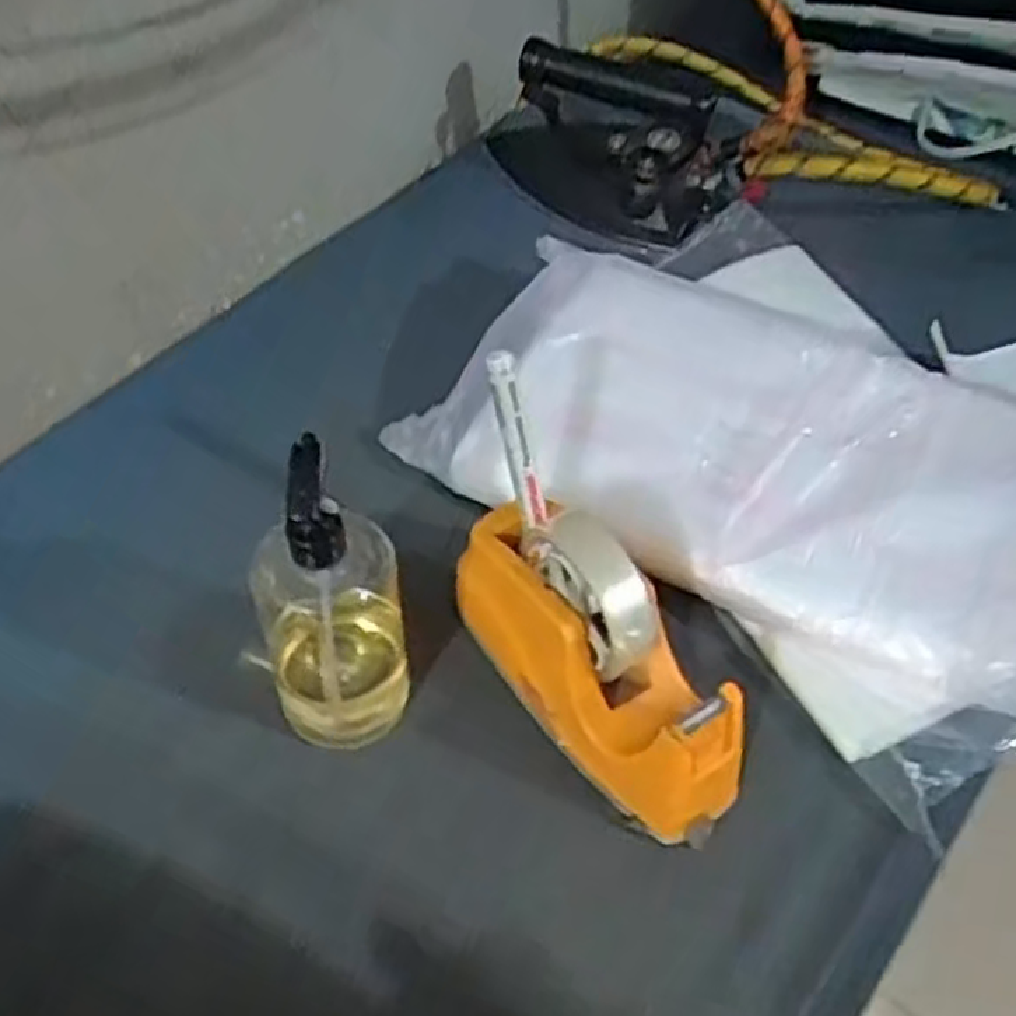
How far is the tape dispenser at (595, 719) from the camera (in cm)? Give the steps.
Edge pixels: (456, 568), (738, 796)
True span across the view ≈ 19.2 cm
Span in the image = √((738 − 456)² + (796 − 568)²) = 363 px
Focal length ≈ 1070 px
Depth = focal length × true span ÷ span in the image = 1070 × 19.2 ÷ 363 = 56.6 cm
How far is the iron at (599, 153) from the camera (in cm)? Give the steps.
Edge pixels: (492, 132), (736, 199)
True span across the view ≈ 19.9 cm
Span in the image = √((736 − 492)² + (199 − 132)²) = 253 px
Depth = focal length × true span ÷ span in the image = 1070 × 19.9 ÷ 253 = 84.2 cm
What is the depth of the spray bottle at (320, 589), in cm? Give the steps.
Edge pixels: (304, 432), (344, 748)
True span across the view ≈ 15.9 cm
Span in the image = √((344 − 304)² + (748 − 432)²) = 319 px
Depth = focal length × true span ÷ span in the image = 1070 × 15.9 ÷ 319 = 53.3 cm
